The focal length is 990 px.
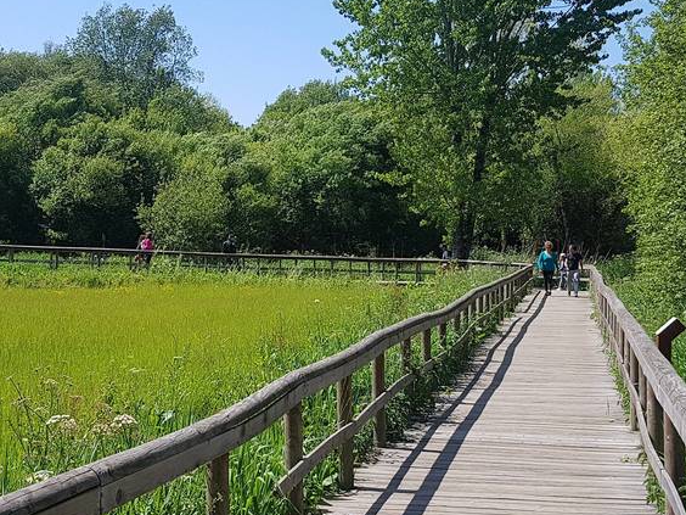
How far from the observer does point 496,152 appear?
39.0m

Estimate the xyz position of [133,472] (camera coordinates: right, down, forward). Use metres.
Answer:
(-0.78, 0.80, 3.67)

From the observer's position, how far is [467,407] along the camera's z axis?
10.9 metres

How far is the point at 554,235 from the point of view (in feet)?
187

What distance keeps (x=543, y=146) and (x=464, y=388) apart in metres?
43.5

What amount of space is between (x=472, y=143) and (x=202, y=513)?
34378 mm

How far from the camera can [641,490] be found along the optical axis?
7354mm

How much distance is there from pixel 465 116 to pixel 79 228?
84.5 ft

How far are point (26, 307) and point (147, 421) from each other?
15.1 meters

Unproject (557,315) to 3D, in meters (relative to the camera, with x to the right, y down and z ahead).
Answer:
(5.25, 1.43, 24.29)

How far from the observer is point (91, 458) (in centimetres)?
528

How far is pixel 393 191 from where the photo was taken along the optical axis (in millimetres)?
57472

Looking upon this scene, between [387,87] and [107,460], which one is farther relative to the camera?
[387,87]

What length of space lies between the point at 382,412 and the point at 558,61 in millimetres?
31490

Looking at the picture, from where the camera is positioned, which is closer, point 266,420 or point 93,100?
point 266,420

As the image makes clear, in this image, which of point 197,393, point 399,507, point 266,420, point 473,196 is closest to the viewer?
point 266,420

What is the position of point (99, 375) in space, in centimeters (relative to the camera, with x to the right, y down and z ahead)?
(-261, 126, 1050)

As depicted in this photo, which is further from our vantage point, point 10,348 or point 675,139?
point 675,139

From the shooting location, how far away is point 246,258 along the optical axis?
118ft

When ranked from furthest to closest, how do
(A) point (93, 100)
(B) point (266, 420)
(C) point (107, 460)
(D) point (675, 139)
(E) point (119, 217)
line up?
(A) point (93, 100) > (E) point (119, 217) > (D) point (675, 139) > (B) point (266, 420) > (C) point (107, 460)

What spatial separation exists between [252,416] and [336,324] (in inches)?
369

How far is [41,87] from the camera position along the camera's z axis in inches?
2840

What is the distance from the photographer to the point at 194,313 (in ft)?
64.2
